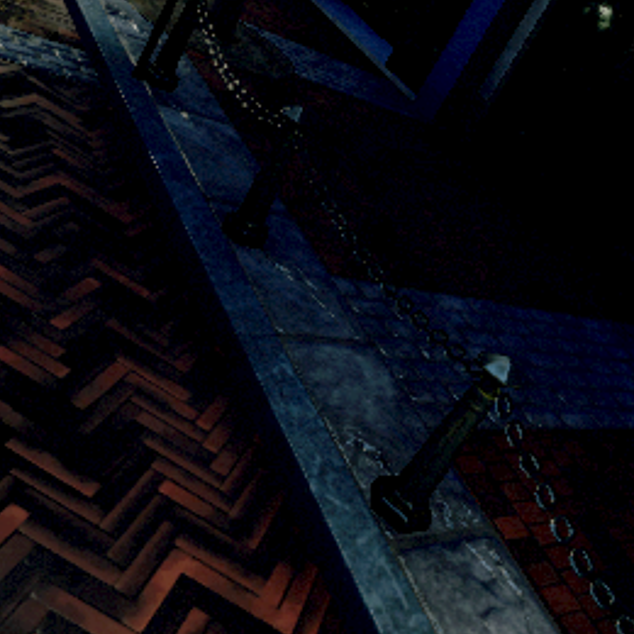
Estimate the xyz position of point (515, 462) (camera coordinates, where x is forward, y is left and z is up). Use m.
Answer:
(4.25, -1.09, -0.76)

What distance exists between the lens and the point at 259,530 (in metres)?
3.29

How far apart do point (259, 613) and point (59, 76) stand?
417cm

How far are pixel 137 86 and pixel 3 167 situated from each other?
164 cm

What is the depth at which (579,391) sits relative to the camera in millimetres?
5272

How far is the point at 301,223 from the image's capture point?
5.38 metres

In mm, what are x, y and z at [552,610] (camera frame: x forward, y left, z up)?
(3482, -1041, -1244)

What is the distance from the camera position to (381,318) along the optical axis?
4785 mm

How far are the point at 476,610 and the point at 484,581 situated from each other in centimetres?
17

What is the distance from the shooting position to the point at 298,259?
488 centimetres

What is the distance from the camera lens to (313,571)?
10.6 feet

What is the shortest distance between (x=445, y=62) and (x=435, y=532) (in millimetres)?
7196

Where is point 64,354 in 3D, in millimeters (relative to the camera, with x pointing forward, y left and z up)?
(3573, 1012, -121)

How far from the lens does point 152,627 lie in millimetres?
2796

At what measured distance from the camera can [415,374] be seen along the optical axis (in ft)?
14.6

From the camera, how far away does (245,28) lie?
865cm
